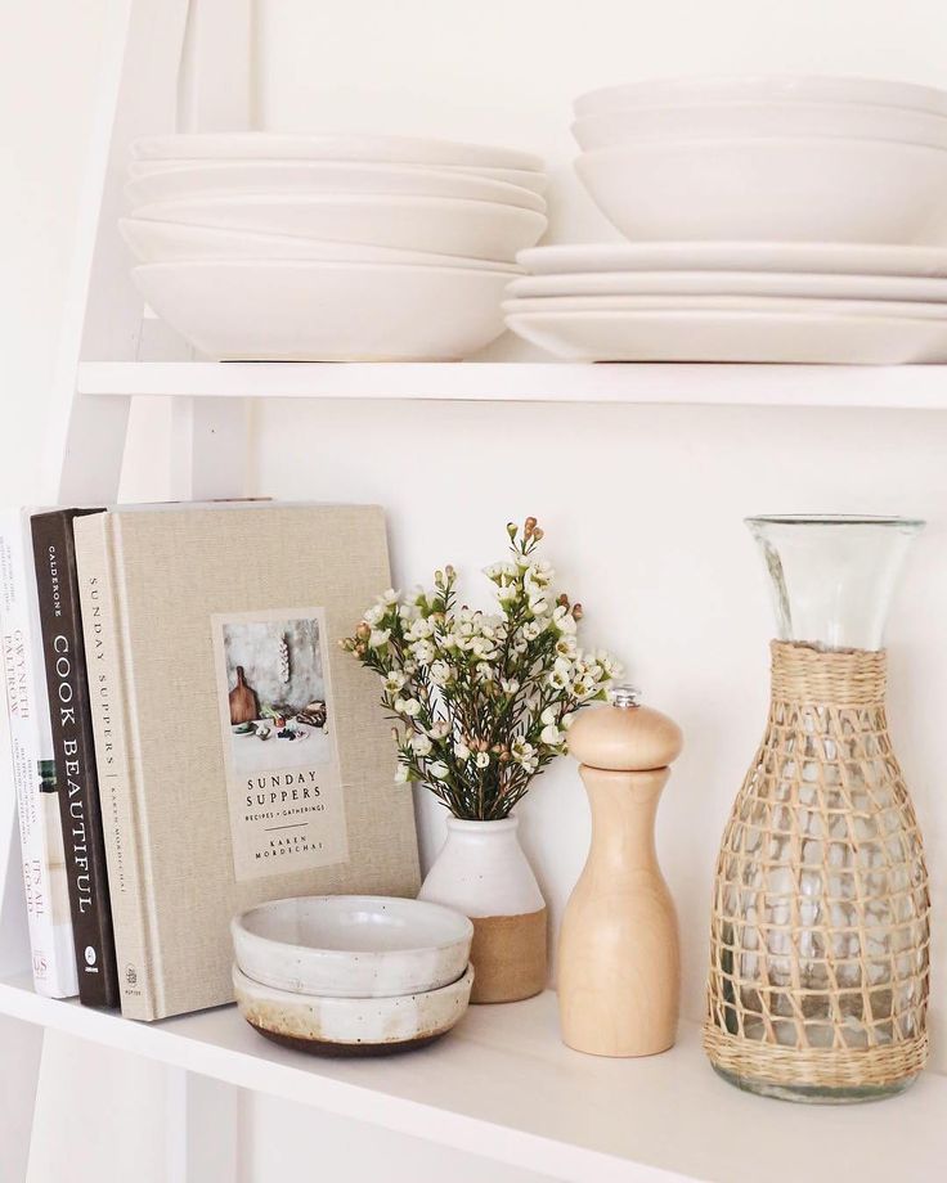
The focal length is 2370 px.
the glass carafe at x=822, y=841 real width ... 9.3 cm.
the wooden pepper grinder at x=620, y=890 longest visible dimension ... 18.3 cm.
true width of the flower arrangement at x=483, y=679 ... 14.4 cm.
